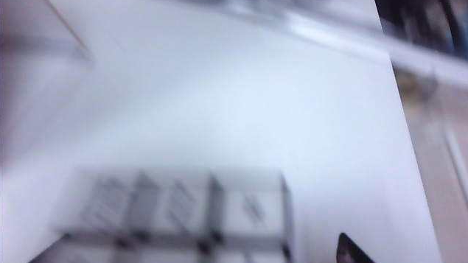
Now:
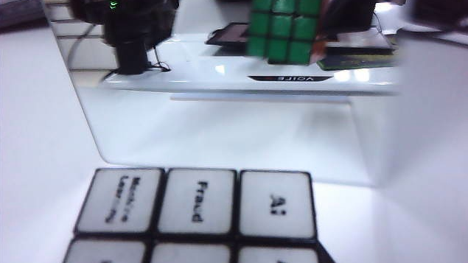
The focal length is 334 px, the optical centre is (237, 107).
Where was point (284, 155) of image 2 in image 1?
out of view
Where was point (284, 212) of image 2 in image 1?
moved
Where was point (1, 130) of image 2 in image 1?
out of view
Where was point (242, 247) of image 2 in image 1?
moved
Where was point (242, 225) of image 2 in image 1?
moved
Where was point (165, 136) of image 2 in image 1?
out of view
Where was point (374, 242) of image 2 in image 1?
out of view
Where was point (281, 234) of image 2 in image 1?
moved
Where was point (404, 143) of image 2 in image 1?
[62, 122]
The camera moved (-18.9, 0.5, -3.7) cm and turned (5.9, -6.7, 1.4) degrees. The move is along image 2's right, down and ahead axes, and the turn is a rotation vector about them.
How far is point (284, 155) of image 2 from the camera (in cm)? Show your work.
Same point in image 1: out of view, so can't triangulate
Estimated depth ≈ 23.6 cm
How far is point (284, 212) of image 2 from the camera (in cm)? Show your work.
Same point in image 1: it moved, so can't triangulate
Estimated depth ≈ 8.8 cm
